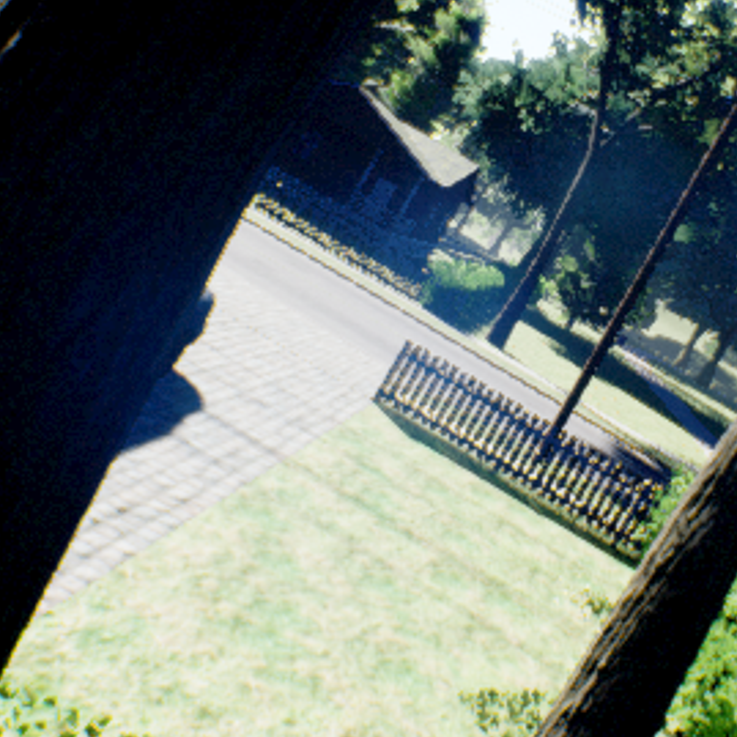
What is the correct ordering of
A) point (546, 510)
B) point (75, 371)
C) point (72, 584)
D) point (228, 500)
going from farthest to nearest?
1. point (546, 510)
2. point (228, 500)
3. point (72, 584)
4. point (75, 371)

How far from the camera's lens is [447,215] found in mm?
55832

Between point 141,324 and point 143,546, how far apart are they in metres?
6.34

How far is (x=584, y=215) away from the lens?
180ft

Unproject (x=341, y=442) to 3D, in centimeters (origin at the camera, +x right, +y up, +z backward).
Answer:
(-28, -100, -1348)

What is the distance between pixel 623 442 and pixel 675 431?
12.7 m

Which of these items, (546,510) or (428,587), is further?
(546,510)

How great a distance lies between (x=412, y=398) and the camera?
16455 millimetres

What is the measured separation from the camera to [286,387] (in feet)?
48.0

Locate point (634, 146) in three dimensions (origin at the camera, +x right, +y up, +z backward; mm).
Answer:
(16725, 13910, -51815)

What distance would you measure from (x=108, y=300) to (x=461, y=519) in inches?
443

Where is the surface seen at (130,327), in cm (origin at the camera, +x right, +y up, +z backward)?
(-54, 11, -223)

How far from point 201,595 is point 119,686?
1481 millimetres

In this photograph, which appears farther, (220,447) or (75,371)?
(220,447)

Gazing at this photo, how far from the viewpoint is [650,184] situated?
53.3m

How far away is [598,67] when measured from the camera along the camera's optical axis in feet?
183

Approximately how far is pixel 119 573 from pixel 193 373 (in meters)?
5.52

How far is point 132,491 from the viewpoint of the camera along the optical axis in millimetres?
9068

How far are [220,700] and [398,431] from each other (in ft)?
29.2

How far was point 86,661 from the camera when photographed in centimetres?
664

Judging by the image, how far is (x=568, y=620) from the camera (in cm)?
1145

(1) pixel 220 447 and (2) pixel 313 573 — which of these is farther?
(1) pixel 220 447

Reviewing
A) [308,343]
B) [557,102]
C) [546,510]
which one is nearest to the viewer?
[546,510]
